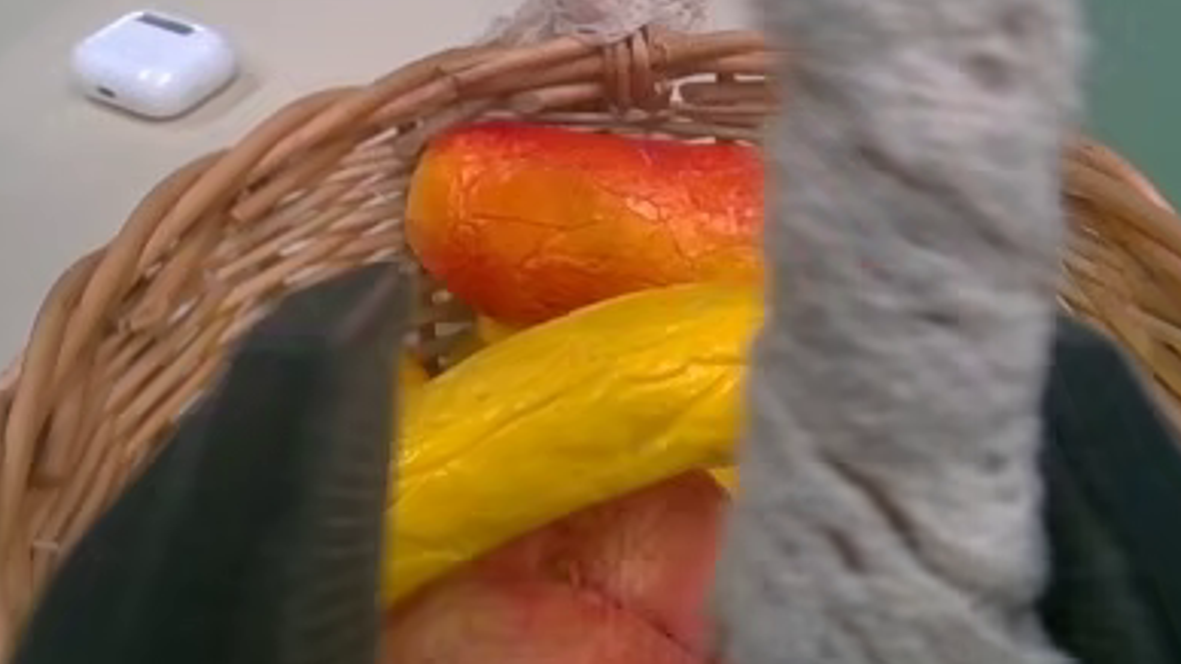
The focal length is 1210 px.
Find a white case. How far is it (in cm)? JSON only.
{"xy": [156, 62], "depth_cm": 42.8}
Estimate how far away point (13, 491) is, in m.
0.165
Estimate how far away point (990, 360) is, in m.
0.064
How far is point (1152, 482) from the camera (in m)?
0.068
